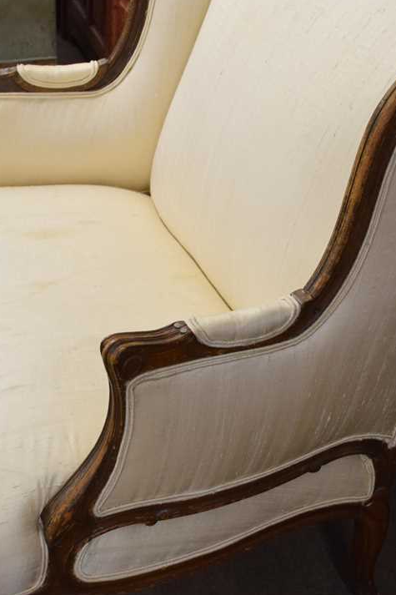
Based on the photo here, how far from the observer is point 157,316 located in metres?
1.47

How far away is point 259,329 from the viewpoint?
1201mm

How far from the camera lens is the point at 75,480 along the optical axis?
1.20 m

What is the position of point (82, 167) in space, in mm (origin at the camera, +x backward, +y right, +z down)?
(-1860, -204, -229)

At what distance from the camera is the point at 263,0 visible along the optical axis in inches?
61.6

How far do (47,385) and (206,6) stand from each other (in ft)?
2.58

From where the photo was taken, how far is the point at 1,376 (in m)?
1.33

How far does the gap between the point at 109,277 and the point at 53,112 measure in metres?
0.40

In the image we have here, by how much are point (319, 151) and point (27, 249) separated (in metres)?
0.50

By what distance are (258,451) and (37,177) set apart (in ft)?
2.55

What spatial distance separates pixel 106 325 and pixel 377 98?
467mm

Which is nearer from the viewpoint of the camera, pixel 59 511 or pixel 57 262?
pixel 59 511

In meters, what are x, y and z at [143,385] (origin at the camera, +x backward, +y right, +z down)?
(-1.14, -0.06, 0.10)

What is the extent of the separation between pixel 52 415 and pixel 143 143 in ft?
2.37

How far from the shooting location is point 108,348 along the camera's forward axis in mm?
1116

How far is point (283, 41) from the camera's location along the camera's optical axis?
59.0 inches

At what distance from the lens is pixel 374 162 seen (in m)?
1.15

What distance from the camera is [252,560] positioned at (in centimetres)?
173

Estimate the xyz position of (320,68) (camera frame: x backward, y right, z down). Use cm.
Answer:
(-141, 16, -30)

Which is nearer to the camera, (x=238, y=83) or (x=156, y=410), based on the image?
(x=156, y=410)

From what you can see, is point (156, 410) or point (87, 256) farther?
point (87, 256)
